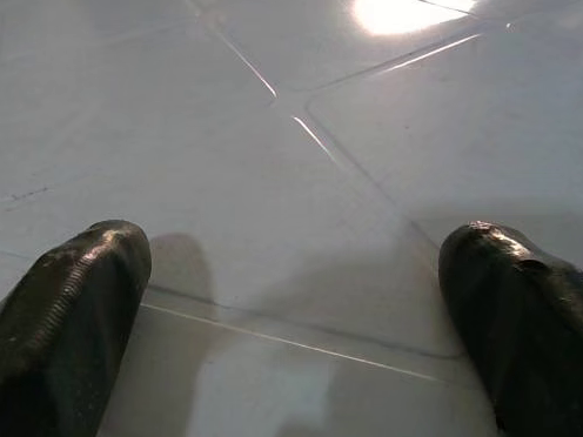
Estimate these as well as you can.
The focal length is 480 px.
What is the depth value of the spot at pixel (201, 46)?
Estimated at 9 in.
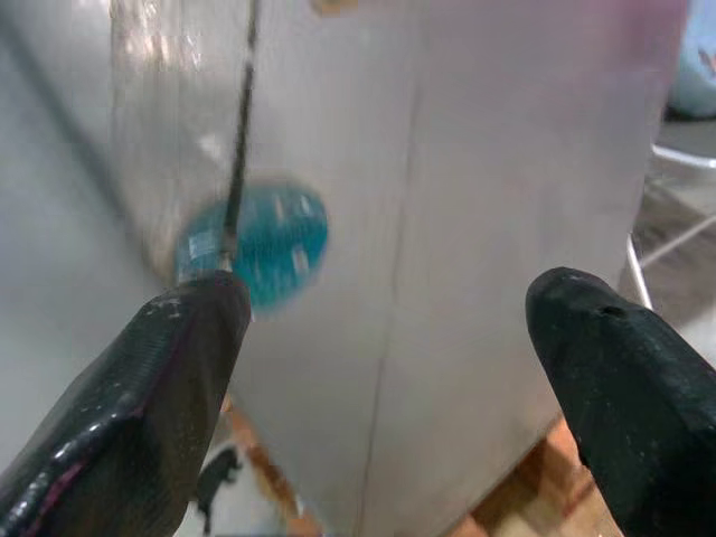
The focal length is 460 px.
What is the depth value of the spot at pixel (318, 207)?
Estimated at 9 in.
